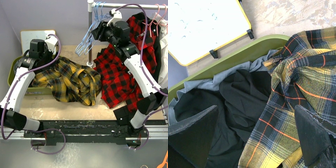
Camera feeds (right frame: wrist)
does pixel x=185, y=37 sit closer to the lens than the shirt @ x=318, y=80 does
no

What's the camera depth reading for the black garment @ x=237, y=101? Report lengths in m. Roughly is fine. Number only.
0.29

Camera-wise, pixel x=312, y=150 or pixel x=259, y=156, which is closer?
pixel x=312, y=150

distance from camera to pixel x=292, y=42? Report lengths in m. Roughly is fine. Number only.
0.24

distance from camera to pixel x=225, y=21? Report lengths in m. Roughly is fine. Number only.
0.42

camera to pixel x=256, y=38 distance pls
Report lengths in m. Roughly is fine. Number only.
0.46

